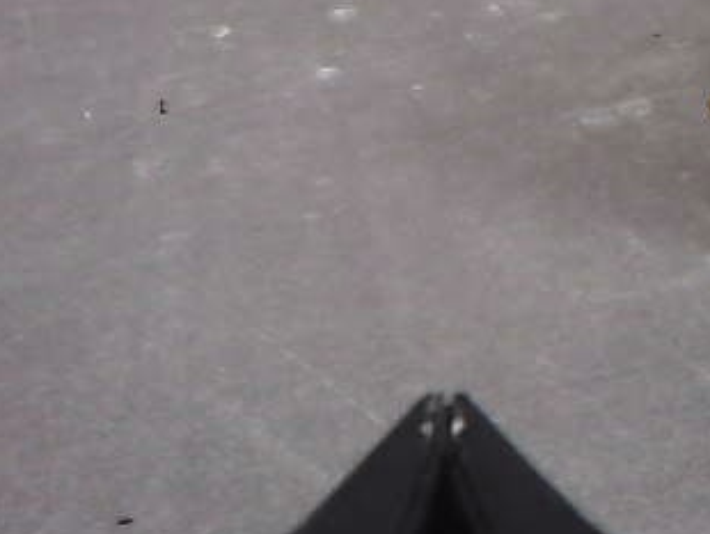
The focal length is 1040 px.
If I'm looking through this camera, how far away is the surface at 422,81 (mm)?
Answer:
470 millimetres.
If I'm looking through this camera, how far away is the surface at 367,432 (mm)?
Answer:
298 millimetres.
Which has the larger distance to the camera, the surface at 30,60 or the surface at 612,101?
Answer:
The surface at 30,60.
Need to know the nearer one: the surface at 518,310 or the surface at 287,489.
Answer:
The surface at 287,489.
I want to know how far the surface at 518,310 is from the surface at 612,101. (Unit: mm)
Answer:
146 millimetres.
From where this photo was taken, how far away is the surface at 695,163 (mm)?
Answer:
388 millimetres.
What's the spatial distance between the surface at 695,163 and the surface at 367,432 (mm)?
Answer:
177 millimetres.
